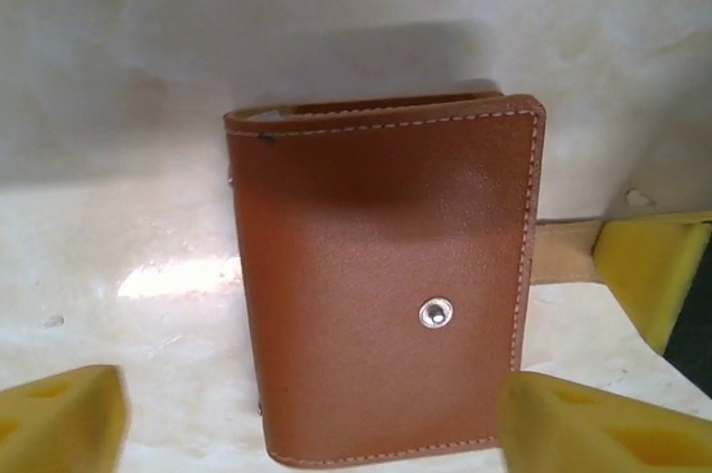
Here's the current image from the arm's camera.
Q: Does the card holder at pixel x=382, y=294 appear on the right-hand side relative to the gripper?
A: Yes.
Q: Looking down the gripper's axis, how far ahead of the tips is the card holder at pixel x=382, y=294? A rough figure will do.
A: 0.04 metres.
